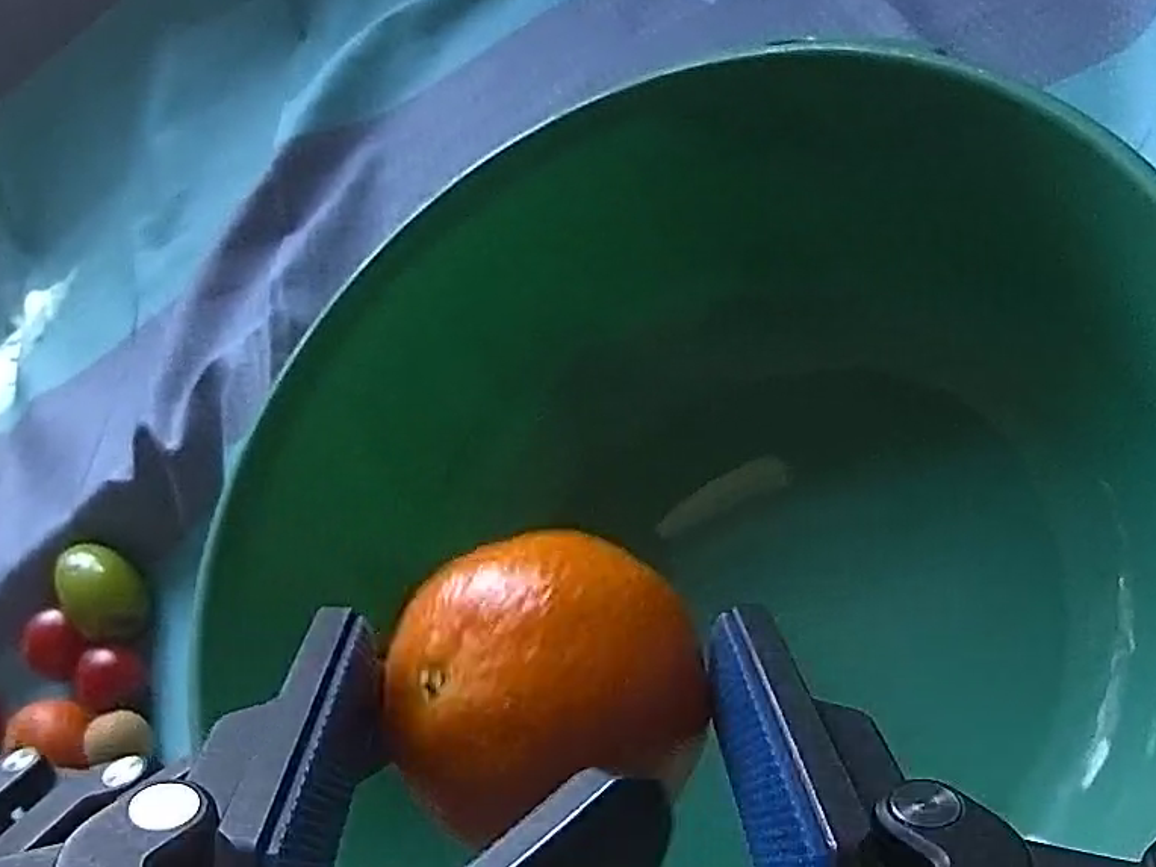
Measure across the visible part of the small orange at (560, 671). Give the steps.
True size ≈ 4.0 cm
Edge pixels: (383, 723), (695, 632)
Size in pixels = √((695 - 383)² + (723 - 632)²) = 325 px
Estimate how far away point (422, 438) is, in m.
0.233
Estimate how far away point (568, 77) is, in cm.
34.6
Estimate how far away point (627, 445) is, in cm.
24.2
